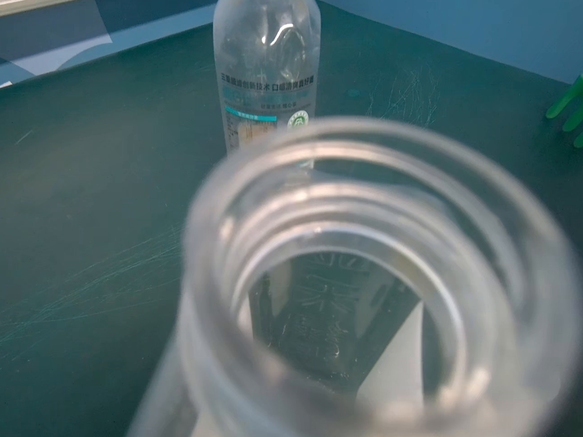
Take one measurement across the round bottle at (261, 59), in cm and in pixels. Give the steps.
Real size ≈ 5.6 cm
Opposite edges: (214, 59), (319, 59)
Size in pixels = 319 - 214 = 105 px
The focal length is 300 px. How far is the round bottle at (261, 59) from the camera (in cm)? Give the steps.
Depth = focal length · real size / size in pixels = 300 · 5.6 / 105 = 16.0 cm
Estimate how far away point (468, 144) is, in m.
0.310
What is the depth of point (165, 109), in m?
0.324
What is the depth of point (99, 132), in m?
0.298
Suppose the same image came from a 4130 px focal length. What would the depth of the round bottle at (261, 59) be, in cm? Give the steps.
Depth = focal length · real size / size in pixels = 4130 · 5.6 / 105 = 220.3 cm
